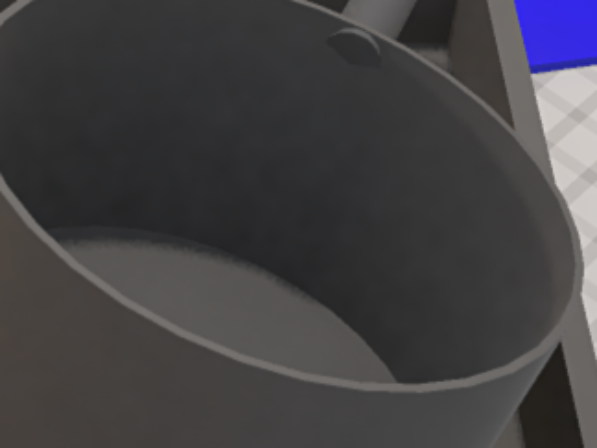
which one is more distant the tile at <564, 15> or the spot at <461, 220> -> tile at <564, 15>
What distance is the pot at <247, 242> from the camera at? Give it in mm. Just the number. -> 681
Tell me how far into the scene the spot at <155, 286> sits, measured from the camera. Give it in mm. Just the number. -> 654
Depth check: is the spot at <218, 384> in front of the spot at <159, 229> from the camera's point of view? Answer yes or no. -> Yes
